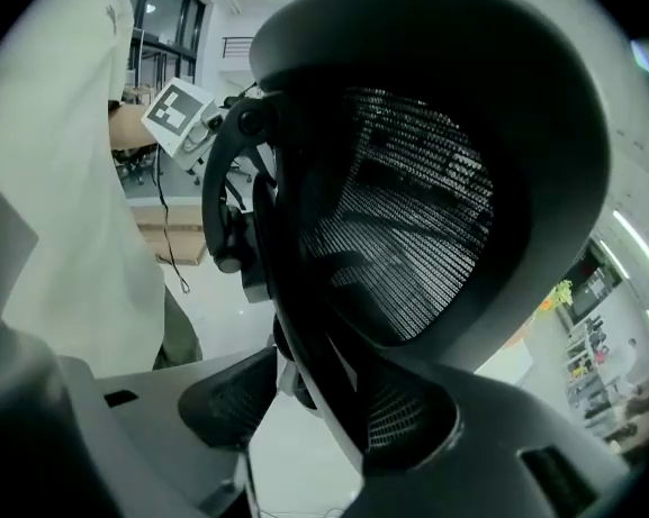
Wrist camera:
Query: Where along the depth axis is the spot at pixel column 200, row 221, counting from the camera?
a: 141 cm
b: 221 cm
Result: a
Query: Where along the depth axis is the spot at pixel column 197, row 201, counting from the camera?
a: 162 cm
b: 77 cm
Result: a
Query: Where along the depth axis is the spot at pixel column 177, row 257, counting from the camera?
a: 118 cm
b: 177 cm
c: 79 cm
d: 53 cm
Result: a
Query: Where along the depth axis is the spot at pixel column 195, row 230, counting from the camera?
a: 93 cm
b: 140 cm
Result: b
Query: Where along the depth axis is the spot at pixel column 205, row 289, counting from the camera?
a: 112 cm
b: 186 cm
Result: a
Query: Where along the depth axis is the spot at pixel column 233, row 317, counting from the camera?
a: 213 cm
b: 104 cm
Result: b
Query: Can you tell how far the spot at pixel column 183, row 242 is from the camera?
a: 130 cm
b: 63 cm
Result: a
Query: If you stretched a string from the spot at pixel column 183, row 242 straight to the spot at pixel column 205, row 289, how long would it be?
a: 100 cm
b: 59 cm
Result: b
